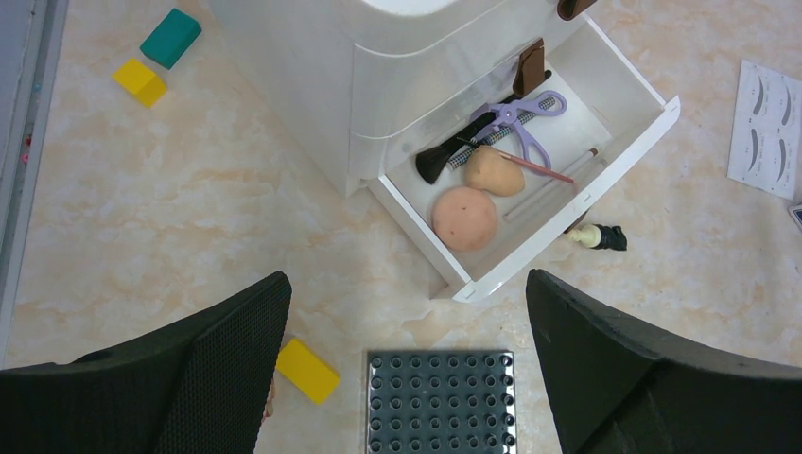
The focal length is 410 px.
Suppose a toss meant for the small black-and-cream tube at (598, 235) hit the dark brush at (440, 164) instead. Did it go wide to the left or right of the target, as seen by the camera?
Left
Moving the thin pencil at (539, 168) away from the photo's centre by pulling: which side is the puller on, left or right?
Right
